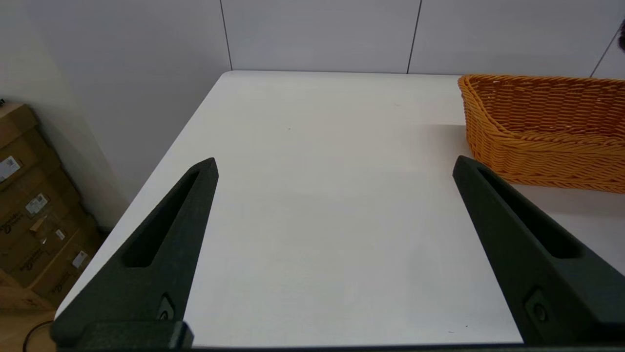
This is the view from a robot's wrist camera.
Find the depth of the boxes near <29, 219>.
It's about 90.6 cm away.

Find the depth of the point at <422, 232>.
It's about 36.7 cm away.

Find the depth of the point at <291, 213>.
It's about 38.4 cm away.

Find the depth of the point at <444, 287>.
It's about 31.4 cm away.

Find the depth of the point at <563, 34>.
It's about 64.0 cm away.

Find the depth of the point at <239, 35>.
It's about 65.9 cm away.

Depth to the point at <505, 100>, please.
51.2 cm or so.

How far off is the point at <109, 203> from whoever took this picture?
Looks like 107.8 cm.

